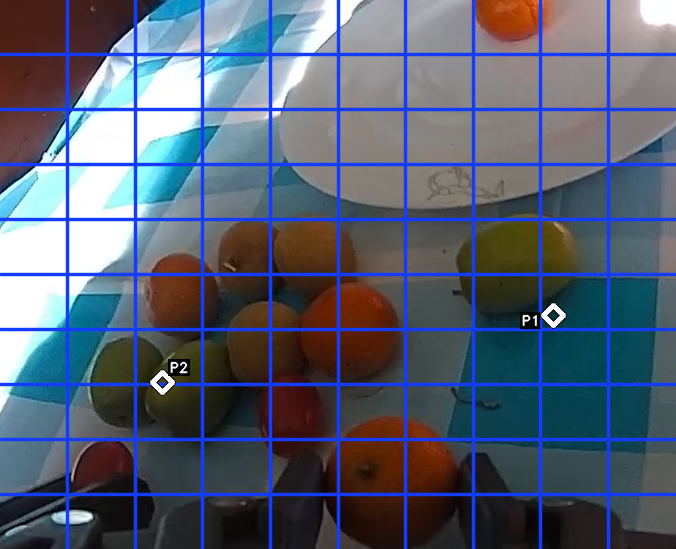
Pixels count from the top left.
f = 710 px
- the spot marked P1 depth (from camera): 211 mm.
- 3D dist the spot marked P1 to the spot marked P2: 128 mm.
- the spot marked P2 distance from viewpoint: 233 mm.
